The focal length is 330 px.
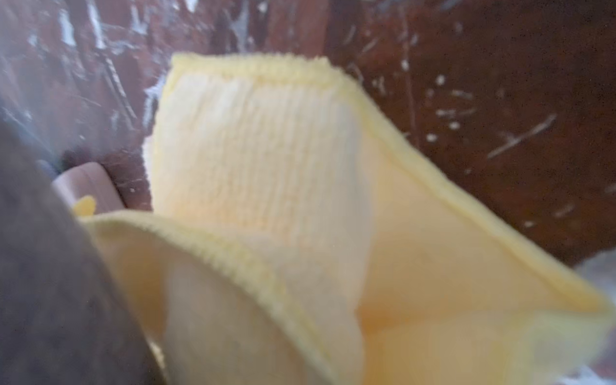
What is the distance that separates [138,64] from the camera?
0.150m

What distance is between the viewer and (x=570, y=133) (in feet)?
0.261

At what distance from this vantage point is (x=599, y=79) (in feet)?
0.243

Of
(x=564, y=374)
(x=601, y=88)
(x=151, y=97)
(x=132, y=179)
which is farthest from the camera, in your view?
(x=132, y=179)

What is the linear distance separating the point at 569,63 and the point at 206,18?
0.336 feet

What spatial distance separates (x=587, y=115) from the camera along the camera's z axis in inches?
3.03

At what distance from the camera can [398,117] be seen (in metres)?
0.096

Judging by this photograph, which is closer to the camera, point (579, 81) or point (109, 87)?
point (579, 81)

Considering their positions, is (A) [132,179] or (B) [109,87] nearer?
(B) [109,87]

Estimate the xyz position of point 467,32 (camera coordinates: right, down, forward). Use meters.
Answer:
(0.033, -0.032, 0.080)

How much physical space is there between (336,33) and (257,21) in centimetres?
2.8

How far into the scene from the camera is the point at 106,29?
0.153m

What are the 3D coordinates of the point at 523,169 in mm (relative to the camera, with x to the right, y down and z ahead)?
(48, -5, 86)

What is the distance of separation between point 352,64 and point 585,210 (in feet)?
0.200

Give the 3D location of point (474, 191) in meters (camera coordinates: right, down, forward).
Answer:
(0.041, 0.000, 0.094)

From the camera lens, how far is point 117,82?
0.167 meters

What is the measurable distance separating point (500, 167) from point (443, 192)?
0.044 ft

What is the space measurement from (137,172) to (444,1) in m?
0.186

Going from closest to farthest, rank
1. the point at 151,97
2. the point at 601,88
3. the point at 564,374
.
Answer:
the point at 601,88 < the point at 564,374 < the point at 151,97

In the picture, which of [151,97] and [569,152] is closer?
[569,152]

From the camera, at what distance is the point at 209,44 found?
120 mm

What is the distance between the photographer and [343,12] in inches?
3.61

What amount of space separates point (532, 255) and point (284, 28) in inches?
3.39
